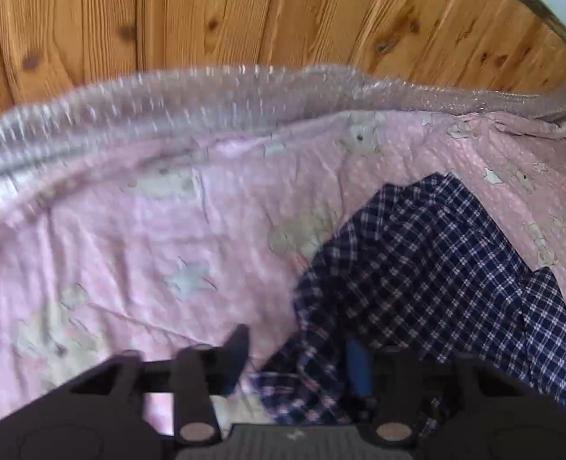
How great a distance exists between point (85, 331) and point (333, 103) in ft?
0.83

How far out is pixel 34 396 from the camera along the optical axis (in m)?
0.12

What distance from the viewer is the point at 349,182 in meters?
0.26

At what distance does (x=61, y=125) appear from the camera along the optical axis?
15.0 cm

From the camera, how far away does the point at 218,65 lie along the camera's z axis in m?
0.22

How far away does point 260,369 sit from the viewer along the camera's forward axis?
15.6 centimetres

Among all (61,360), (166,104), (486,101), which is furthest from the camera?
(486,101)

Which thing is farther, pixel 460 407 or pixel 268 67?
pixel 268 67

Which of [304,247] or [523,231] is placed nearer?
[304,247]

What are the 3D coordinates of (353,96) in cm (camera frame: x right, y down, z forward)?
(6.3, -12.3, 28.3)

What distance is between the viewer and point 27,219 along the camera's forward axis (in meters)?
0.17

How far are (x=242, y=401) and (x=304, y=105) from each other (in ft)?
0.72

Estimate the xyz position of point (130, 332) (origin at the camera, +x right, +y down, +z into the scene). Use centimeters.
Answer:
(-8.0, 5.2, 15.6)

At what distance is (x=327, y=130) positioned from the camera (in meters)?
0.28

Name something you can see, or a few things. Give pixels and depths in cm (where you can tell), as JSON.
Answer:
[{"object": "wooden wall", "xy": [250, 9], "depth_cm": 19.5}, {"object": "clear plastic edging", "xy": [206, 89]}]

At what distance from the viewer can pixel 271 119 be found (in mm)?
252

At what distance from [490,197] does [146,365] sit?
1.132ft

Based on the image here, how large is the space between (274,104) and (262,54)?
4.2 centimetres
